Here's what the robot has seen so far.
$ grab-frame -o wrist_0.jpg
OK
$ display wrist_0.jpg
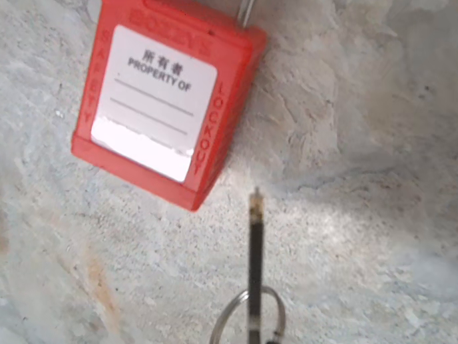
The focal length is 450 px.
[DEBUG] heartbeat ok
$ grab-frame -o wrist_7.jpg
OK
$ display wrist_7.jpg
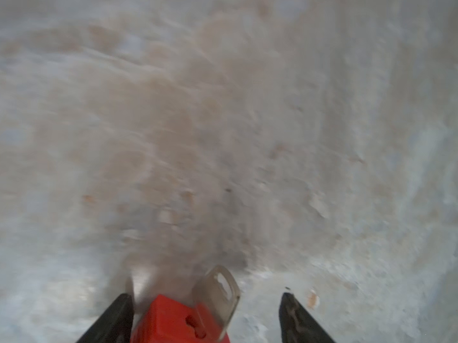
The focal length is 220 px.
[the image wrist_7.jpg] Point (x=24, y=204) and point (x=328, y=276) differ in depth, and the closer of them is point (x=24, y=204).
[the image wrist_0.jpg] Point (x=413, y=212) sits 4.9 inches from the camera.
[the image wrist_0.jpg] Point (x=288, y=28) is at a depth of 4.5 inches.
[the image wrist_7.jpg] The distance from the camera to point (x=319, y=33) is 3.8 inches.
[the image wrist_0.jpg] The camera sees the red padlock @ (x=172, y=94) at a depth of 4.3 inches.
